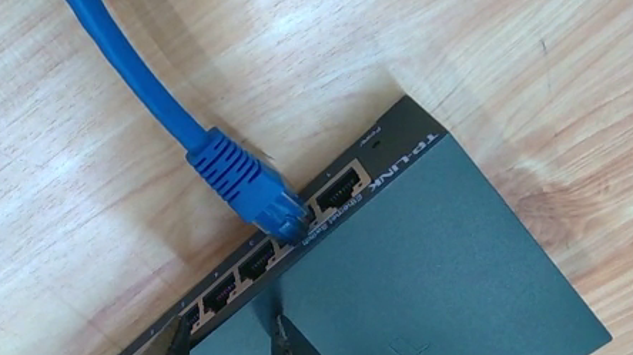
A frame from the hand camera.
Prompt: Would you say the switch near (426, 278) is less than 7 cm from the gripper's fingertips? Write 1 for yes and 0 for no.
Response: 1

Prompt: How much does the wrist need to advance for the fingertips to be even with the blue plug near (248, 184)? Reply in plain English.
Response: Approximately 1.9 cm.

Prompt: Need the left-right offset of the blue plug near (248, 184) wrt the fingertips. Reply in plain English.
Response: For the blue plug near (248, 184): 0.4 cm to the right.

